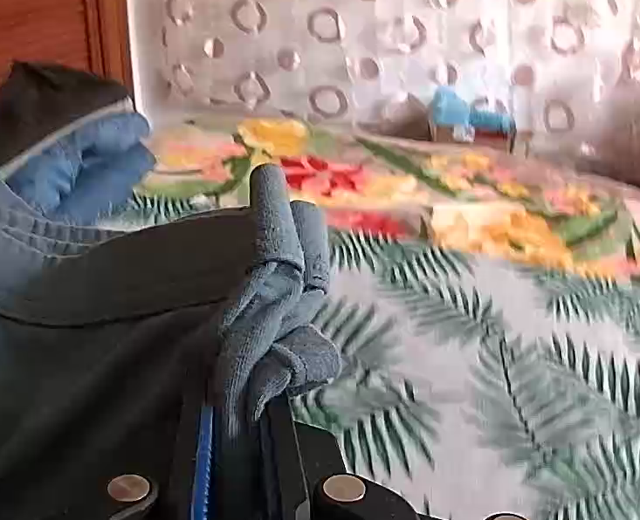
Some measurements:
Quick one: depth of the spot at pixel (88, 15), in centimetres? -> 120.5 centimetres
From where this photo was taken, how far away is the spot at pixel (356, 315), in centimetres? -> 41.0 centimetres
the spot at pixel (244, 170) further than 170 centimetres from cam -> no
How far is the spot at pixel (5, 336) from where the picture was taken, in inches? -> 6.3 inches
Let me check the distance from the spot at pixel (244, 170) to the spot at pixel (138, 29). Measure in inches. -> 54.7 inches
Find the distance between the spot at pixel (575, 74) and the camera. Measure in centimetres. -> 179.4 centimetres
